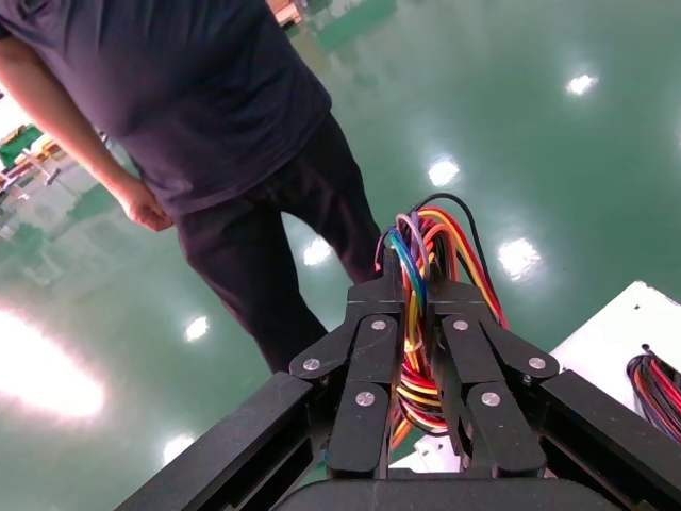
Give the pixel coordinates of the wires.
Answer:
(417, 318)

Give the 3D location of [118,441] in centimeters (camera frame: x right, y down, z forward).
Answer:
(-84.1, 70.9, 182.7)

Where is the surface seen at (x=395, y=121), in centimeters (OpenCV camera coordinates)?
(30.9, -74.2, 257.0)

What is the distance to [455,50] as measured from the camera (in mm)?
2822

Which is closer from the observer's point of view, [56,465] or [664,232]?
[664,232]

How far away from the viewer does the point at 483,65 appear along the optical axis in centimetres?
250.6

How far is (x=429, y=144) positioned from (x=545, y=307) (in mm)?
1176

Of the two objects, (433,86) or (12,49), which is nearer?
(12,49)

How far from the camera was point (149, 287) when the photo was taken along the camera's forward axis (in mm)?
2607

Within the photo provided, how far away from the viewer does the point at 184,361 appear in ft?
6.458

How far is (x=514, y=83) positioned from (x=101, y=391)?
239.6 centimetres

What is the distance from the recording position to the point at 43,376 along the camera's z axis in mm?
2518

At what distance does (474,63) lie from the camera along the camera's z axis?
8.507 feet

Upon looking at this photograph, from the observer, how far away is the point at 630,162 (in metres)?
1.491

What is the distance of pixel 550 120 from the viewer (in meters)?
1.866

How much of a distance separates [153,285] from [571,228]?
2.118 meters

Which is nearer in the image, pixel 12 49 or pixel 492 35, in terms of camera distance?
pixel 12 49

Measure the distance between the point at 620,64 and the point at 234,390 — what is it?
6.721ft
